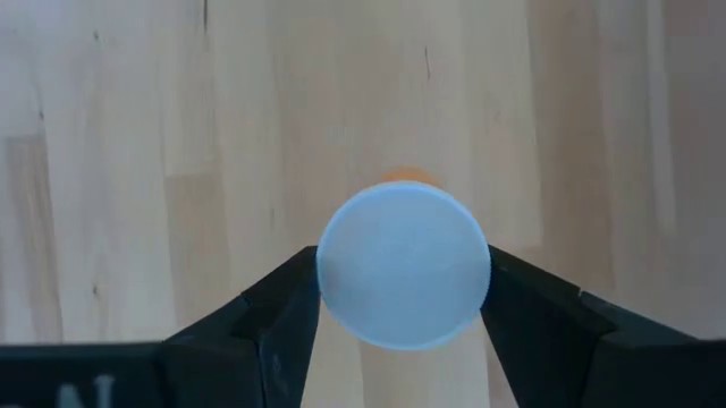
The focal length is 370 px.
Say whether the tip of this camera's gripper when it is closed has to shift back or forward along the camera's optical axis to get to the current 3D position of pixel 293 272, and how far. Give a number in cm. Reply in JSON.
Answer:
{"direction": "back", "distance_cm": 2.4}

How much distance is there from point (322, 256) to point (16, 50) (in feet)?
1.154

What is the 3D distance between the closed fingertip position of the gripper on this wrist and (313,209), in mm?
169

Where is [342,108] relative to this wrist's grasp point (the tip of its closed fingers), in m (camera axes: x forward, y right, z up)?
(0.161, -0.026, 0.087)

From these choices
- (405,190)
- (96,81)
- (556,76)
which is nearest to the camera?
(405,190)

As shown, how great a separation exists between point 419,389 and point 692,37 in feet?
1.039

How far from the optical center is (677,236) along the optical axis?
0.838ft

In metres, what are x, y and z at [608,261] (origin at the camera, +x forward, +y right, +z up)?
(0.259, 0.176, -0.043)

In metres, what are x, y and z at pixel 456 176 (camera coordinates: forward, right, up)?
(0.265, 0.068, 0.019)

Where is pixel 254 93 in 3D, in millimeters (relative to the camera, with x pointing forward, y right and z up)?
(274, -81, 81)

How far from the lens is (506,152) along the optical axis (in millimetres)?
263

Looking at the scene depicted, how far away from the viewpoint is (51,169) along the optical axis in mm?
284

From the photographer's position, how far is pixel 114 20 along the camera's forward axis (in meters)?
0.280

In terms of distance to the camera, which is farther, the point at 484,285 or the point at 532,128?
the point at 532,128

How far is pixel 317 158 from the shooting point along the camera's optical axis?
271 mm

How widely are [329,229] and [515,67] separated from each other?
0.232 meters

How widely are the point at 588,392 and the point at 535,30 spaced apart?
0.269m

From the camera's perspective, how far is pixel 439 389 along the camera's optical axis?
0.266 metres

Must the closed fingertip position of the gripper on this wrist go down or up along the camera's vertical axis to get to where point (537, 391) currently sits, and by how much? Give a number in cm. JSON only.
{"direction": "down", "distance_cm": 2.1}

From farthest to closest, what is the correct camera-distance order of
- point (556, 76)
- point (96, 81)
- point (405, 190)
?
point (96, 81) > point (556, 76) > point (405, 190)

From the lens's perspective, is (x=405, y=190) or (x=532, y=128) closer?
(x=405, y=190)

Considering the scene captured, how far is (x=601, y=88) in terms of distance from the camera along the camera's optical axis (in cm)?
25.9

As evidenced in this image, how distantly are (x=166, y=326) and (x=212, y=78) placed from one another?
19.3cm

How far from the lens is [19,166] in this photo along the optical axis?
0.285 meters

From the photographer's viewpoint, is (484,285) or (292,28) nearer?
(484,285)

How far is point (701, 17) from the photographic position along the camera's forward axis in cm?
25.4

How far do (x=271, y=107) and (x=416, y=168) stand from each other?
0.117 m
